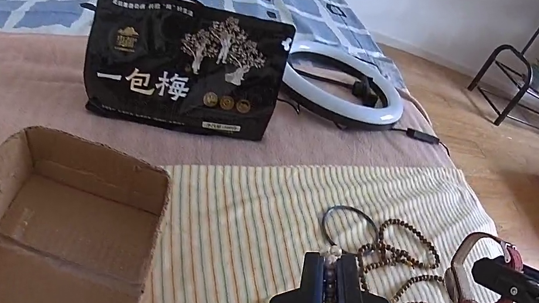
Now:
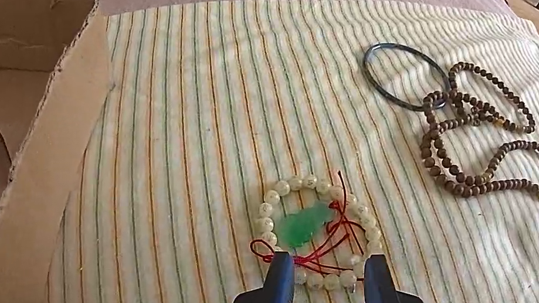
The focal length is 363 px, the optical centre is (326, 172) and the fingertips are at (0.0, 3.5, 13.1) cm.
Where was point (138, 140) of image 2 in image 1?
[185, 266]
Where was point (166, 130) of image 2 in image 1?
[201, 261]
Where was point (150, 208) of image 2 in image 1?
out of view
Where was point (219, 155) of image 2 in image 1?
[234, 280]
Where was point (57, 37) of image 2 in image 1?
[134, 188]
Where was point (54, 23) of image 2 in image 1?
[133, 180]
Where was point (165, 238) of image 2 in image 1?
out of view
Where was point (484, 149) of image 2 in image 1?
[396, 281]
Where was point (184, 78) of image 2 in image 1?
[211, 225]
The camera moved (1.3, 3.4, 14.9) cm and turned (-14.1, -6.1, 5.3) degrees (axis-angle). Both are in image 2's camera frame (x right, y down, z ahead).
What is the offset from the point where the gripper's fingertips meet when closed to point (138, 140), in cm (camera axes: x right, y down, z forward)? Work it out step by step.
Same point in image 1: (185, 266)
Lens distortion: large, but it mostly cancels out here
Corrected for the turn = (185, 266) rotated by (14.1, 6.1, -5.3) degrees = (237, 183)
Parallax in x = 237 - 138 = 99 px
Pixels from centre = 237 - 326 = -89 px
Depth = (focal length × move right - pixels from centre × move ahead) / parallax = (363 × 1.3 - (-89) × 14.9) / 99 = (471.9 - (-1326.1)) / 99 = 1798 / 99 = 18.2 cm
Right of the camera ≈ -10.5 cm
Down from the camera ≈ -1.8 cm
Offset = (right, down, depth) - fingertips = (-10.5, -1.8, 18.2) - (0.0, 3.5, 13.1) = (-10.5, -5.3, 5.1) cm
Between the fingers? no
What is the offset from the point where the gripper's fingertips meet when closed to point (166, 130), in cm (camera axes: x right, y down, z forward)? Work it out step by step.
Same point in image 1: (201, 261)
Lens distortion: large, but it mostly cancels out here
Corrected for the turn = (201, 261) rotated by (14.1, 6.1, -5.3) degrees = (250, 177)
Parallax in x = 250 - 166 = 84 px
Pixels from centre = 250 - 326 = -76 px
Depth = (focal length × move right - pixels from centre × move ahead) / parallax = (363 × 1.3 - (-76) × 14.9) / 84 = (471.9 - (-1132.4)) / 84 = 1604.3 / 84 = 19.1 cm
Right of the camera ≈ -9.0 cm
Down from the camera ≈ -2.4 cm
Offset = (right, down, depth) - fingertips = (-9.0, -2.4, 19.1) - (0.0, 3.5, 13.1) = (-9.0, -5.9, 6.0) cm
Between the fingers? no
